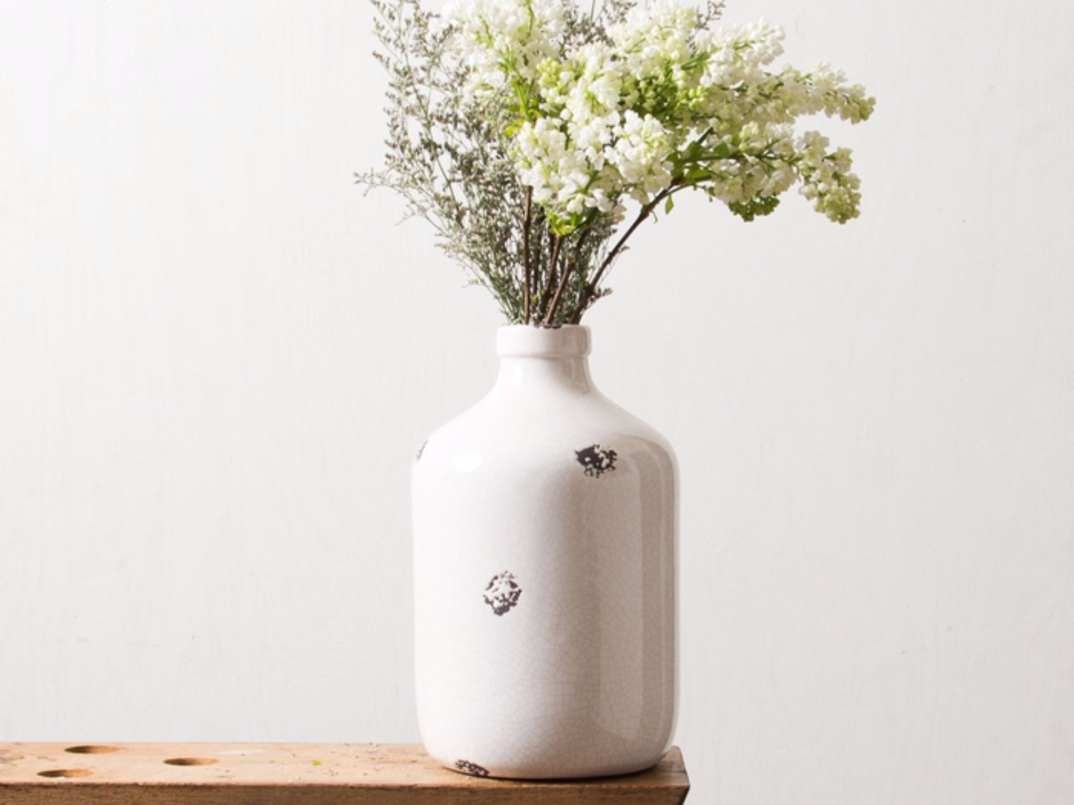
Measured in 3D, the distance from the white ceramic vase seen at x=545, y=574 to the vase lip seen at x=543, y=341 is 0.18 m.
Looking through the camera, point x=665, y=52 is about 1.52 m away.
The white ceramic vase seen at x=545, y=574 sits 1.55 m from the camera.
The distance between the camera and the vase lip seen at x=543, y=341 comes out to 1.61 m.
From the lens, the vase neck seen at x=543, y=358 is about 1.61 m away.
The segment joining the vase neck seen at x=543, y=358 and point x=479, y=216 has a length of 0.12 m.
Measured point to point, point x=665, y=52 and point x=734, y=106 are 0.07 m apart.
